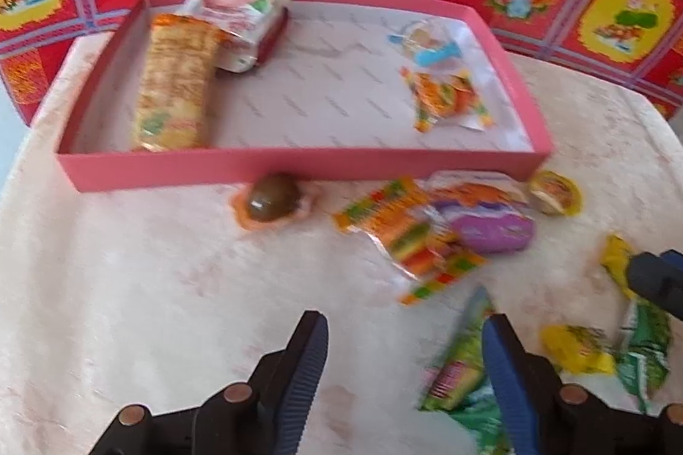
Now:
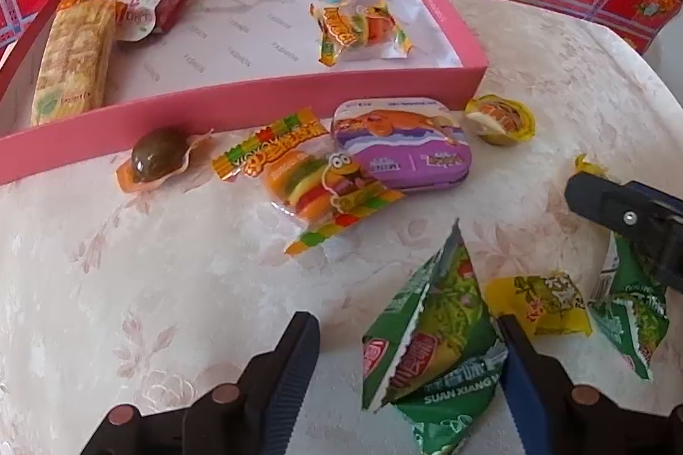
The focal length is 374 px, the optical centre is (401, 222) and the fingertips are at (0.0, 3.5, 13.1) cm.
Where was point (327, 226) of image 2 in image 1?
[432, 282]
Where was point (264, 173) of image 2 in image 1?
[381, 233]
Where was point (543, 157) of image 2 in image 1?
[584, 227]
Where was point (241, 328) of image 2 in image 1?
[351, 358]
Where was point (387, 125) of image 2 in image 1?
[474, 198]
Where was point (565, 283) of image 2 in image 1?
[593, 335]
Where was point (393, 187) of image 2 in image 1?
[477, 252]
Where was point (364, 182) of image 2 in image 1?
[460, 248]
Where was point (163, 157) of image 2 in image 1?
[283, 202]
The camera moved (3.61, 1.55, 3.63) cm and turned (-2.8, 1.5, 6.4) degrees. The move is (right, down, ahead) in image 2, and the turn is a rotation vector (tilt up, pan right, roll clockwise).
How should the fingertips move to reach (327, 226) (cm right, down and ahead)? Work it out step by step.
Match in image 1: (432, 282)
Lens distortion: small
With the camera's turn undone = (432, 282) rotated by (2.8, -1.5, -6.4) degrees = (427, 260)
Parallax in x = 427 − 327 = 100 px
Pixels from centre = 427 − 401 = 26 px
Depth = (focal length × move right − pixels from centre × move ahead) / parallax = (374 × 3.61 − 26 × 3.63) / 100 = (1350.14 − 94.38) / 100 = 1255.76 / 100 = 12.6 cm
Right of the camera = (x − centre x) × depth / focal length = (327 − 401) × 12.6 / 374 = -2.5 cm
Down from the camera = (y − centre y) × depth / focal length = (226 − 222) × 12.6 / 374 = 0.1 cm
From the fingertips = (right, down, depth) − fingertips = (-2.5, 0.1, 12.6) − (0.0, 3.5, 13.1) = (-2.5, -3.4, -0.5) cm
Is that point where the fingertips would close? no
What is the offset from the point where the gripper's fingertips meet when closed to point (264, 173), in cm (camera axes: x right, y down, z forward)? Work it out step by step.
Match in image 1: (381, 233)
Lens distortion: small
With the camera's turn undone = (381, 233) rotated by (2.8, -1.5, -6.4) degrees = (372, 217)
Parallax in x = 372 − 264 = 108 px
Pixels from centre = 372 − 401 = -29 px
Depth = (focal length × move right − pixels from centre × move ahead) / parallax = (374 × 3.61 − (-29) × 3.63) / 108 = (1350.14 − (-105.27)) / 108 = 1455.41 / 108 = 13.5 cm
Right of the camera ≈ -5.2 cm
Down from the camera ≈ -1.9 cm
From the fingertips = (right, down, depth) − fingertips = (-5.2, -1.9, 13.5) − (0.0, 3.5, 13.1) = (-5.2, -5.4, 0.4) cm
Is that point where the fingertips would close? no
